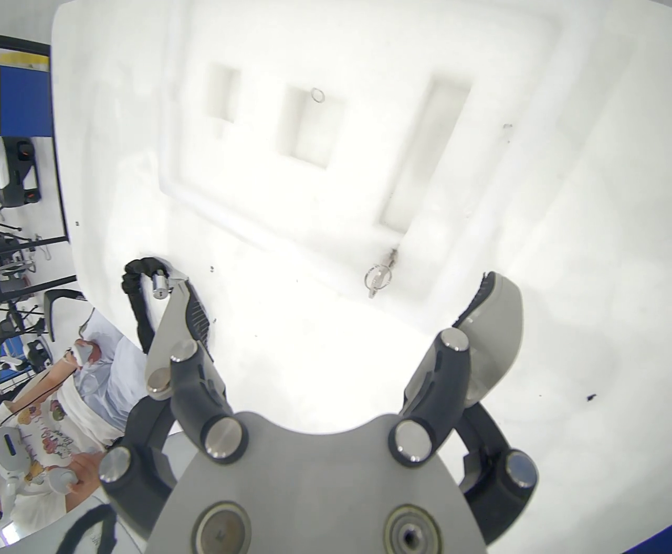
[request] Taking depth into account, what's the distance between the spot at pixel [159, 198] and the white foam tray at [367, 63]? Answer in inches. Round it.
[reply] Just about 13 inches.
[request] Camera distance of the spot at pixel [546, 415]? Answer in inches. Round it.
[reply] Estimated at 7 inches.
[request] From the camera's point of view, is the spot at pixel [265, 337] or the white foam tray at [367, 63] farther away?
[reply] The spot at pixel [265, 337] is further.
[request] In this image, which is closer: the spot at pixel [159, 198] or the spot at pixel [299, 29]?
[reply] The spot at pixel [299, 29] is the nearer one.
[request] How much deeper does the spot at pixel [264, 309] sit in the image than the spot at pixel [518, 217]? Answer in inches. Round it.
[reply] Around 6 inches, I think.
